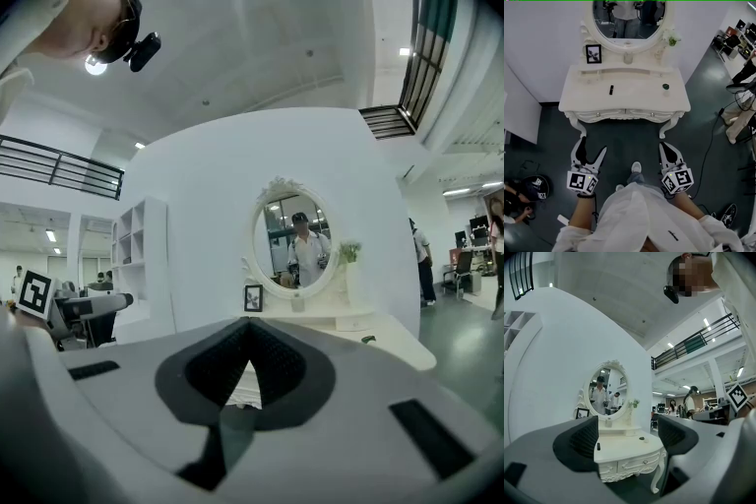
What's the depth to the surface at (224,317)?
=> Somewhere near 105.8cm.
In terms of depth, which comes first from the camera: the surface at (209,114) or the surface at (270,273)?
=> That would be the surface at (270,273).
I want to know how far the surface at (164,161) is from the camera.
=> Its depth is about 166.9cm.
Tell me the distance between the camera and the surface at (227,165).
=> Somewhere near 111.3cm.
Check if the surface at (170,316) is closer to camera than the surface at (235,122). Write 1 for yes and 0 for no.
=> 0
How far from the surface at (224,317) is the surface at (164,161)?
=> Estimated: 209.0cm.
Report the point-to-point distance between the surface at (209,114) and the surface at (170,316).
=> The distance is about 580.3cm.
